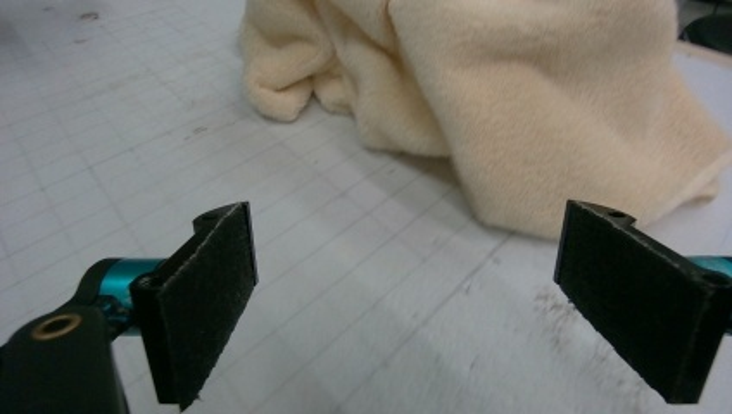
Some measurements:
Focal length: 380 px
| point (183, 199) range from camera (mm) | 199 |
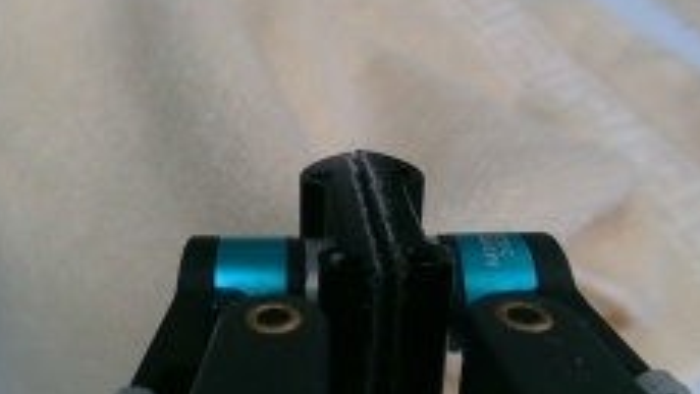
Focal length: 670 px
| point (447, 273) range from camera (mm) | 82 |
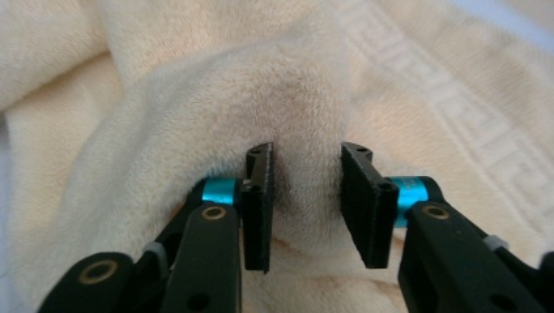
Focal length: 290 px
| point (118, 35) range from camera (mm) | 168 |
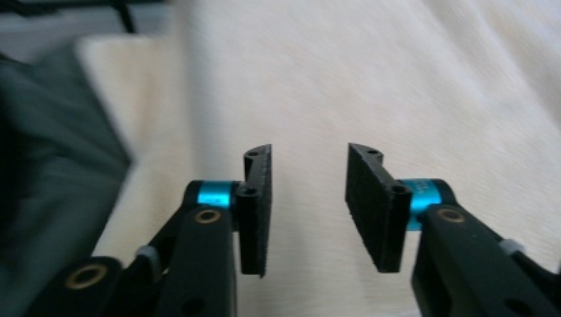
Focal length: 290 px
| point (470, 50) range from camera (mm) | 229 |
